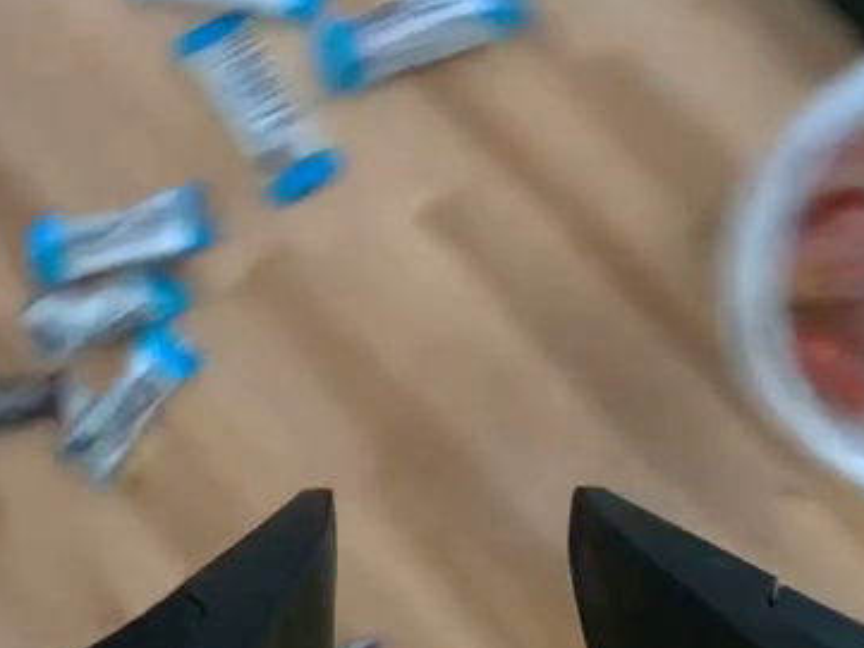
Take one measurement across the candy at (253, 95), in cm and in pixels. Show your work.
True span: about 9.5 cm
Edges: (208, 22), (312, 191)
Span in pixels = sqrt((312 - 208)^2 + (191 - 22)^2) = 198 px
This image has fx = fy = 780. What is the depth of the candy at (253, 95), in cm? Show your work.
Distance = focal length * true span / span in pixels = 780 * 9.5 / 198 = 37.4 cm
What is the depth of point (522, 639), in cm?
38.8
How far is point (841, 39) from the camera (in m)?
0.323
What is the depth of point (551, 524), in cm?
37.7
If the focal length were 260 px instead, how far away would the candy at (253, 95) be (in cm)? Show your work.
Distance = focal length * true span / span in pixels = 260 * 9.5 / 198 = 12.5 cm
